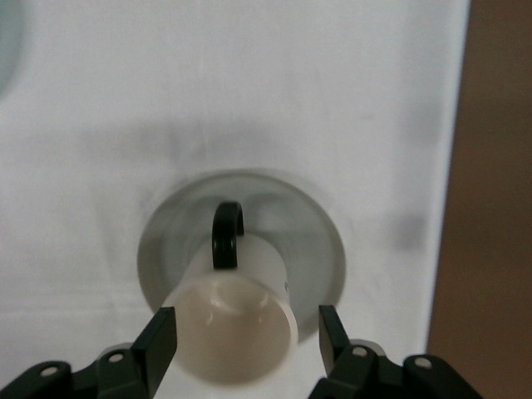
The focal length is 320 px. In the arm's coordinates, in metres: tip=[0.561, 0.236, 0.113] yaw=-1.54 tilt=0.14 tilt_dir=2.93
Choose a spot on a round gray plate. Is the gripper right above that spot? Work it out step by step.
Round gray plate: pixel (281, 214)
Going straight down, the gripper lands at: (253, 275)
Offset right in the image ≈ 0.019 m
Offset up in the image ≈ 0.023 m
Image right, in the arm's axes = (cos(yaw), sin(yaw)) = (cos(-1.54), sin(-1.54)) = (0.031, -1.000)
Image up, in the arm's axes = (-sin(yaw), cos(yaw)) = (1.000, 0.031)
Move = offset right * image right + offset up * image up = 0.019 * (0.031, -1.000) + 0.023 * (1.000, 0.031) = (0.024, -0.018) m
Goal = tip + move = (0.561, 0.236) + (0.024, -0.018) = (0.585, 0.218) m
Distance to move = sqrt(0.024^2 + (-0.018)^2) = 0.030 m
Lined up (within 0.02 m)? 0.030 >= 0.02, so no
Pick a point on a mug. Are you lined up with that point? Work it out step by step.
Mug: pixel (235, 320)
Going straight down, the gripper lands at: (253, 275)
Offset right in the image ≈ -0.019 m
Offset up in the image ≈ -0.064 m
Image right, in the arm's axes = (cos(yaw), sin(yaw)) = (cos(-1.54), sin(-1.54)) = (0.031, -1.000)
Image up, in the arm's axes = (-sin(yaw), cos(yaw)) = (1.000, 0.031)
Move = offset right * image right + offset up * image up = -0.019 * (0.031, -1.000) + (-0.064) * (1.000, 0.031) = (-0.065, 0.017) m
Goal = tip + move = (0.561, 0.236) + (-0.065, 0.017) = (0.496, 0.253) m
Distance to move = sqrt((-0.065)^2 + 0.017^2) = 0.067 m
Lined up (within 0.02 m)? 0.067 >= 0.02, so no
